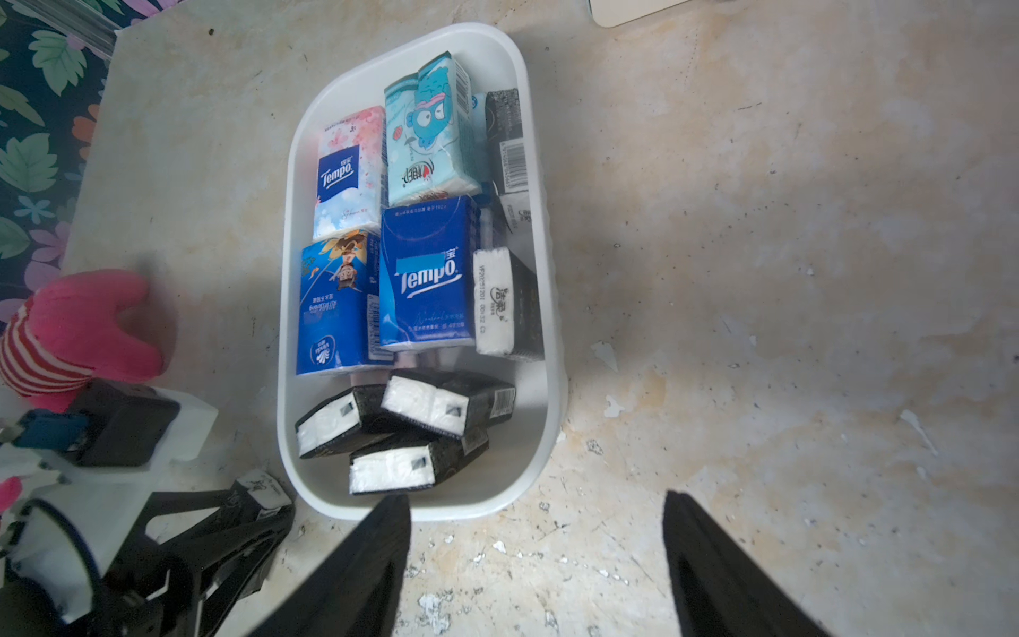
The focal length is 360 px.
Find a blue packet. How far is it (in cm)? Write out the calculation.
Location: (337, 328)
Edge pixels: (330, 238), (345, 372)
Apparent size = sqrt((345 - 330)**2 + (372 - 238)**2) = 135 px
Actual size ~ 7.4 cm
Depth = focal length * actual size / apparent size = 360 * 7.4 / 135 = 19.7 cm
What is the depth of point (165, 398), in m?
0.165
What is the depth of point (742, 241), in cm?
19.7
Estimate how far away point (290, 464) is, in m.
0.188
